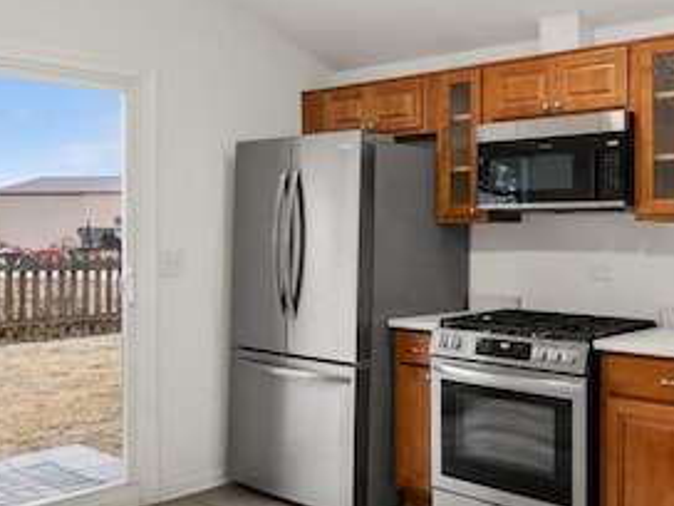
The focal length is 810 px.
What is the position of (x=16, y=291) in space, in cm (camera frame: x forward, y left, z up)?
(394, 142, -17)

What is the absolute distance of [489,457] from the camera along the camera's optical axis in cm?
345

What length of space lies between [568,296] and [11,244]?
263 centimetres

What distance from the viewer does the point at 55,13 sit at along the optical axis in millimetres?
3922

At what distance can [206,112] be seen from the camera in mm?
4456

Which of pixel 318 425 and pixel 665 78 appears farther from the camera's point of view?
pixel 318 425

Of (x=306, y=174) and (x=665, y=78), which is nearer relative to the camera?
(x=665, y=78)

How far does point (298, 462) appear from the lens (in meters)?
4.09

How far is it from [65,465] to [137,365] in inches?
22.9

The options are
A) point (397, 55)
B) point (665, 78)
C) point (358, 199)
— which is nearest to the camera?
point (665, 78)

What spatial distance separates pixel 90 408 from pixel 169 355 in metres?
0.44

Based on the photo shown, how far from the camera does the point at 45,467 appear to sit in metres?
4.20

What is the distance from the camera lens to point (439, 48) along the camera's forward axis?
4400 mm

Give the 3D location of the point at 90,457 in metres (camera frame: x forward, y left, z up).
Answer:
(4.29, 1.19, -1.01)

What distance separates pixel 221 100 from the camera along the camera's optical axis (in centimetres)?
451

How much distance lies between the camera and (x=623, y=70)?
133 inches

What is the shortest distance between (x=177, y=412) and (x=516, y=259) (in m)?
1.92

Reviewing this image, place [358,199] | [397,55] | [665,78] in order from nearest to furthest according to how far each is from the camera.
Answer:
1. [665,78]
2. [358,199]
3. [397,55]

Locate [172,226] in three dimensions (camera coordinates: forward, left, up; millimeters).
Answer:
(4332, 820, 139)

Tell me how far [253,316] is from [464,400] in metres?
1.29

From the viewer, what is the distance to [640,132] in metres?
3.35

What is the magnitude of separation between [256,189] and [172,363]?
3.22ft
